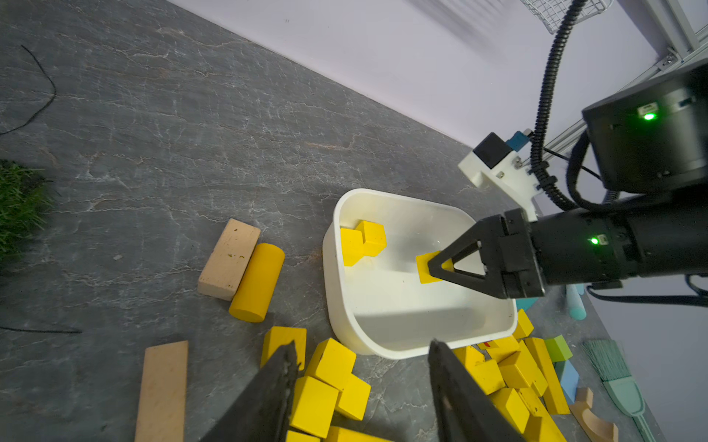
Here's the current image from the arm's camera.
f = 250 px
> Sighting down the gripper, is the yellow cylinder within 2 in of that line?
No.
> 2 in forward along the gripper axis — would that still leave it short of the yellow cylinder?
Yes.
